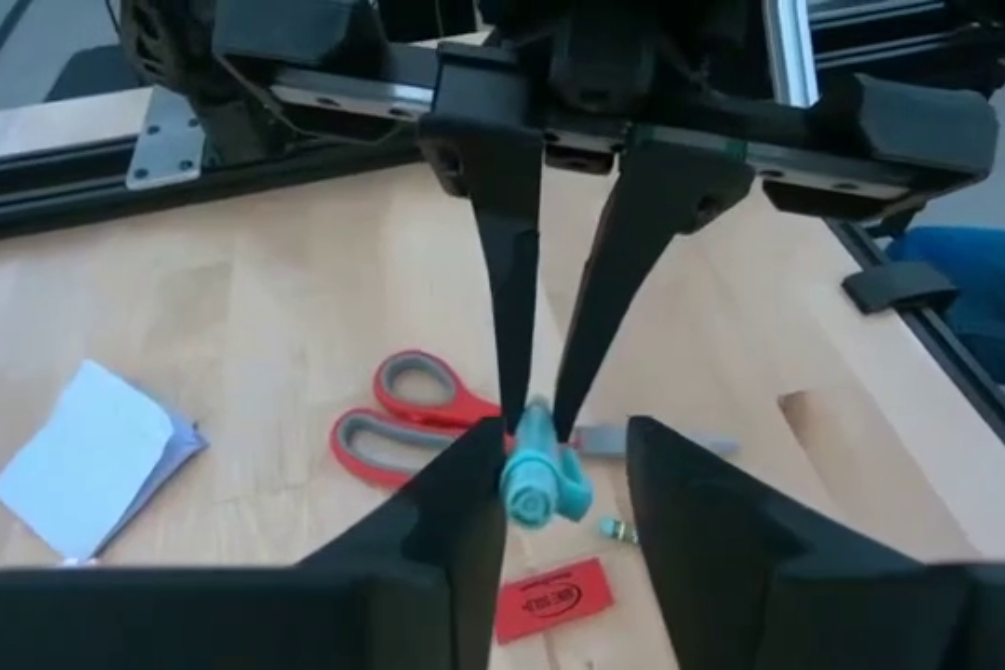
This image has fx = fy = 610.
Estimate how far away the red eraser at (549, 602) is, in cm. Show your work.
Real span ≈ 2.0 cm
Endpoints: (540, 574), (557, 623)
Span in the image = √((557 − 540)² + (623 − 574)²) = 52 px
Distance from the camera = focal length × real span / span in the image = 610 × 2.0 / 52 = 23.5 cm
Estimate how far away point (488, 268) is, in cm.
15.1
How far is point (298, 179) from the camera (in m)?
0.427
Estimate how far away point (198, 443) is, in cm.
30.0
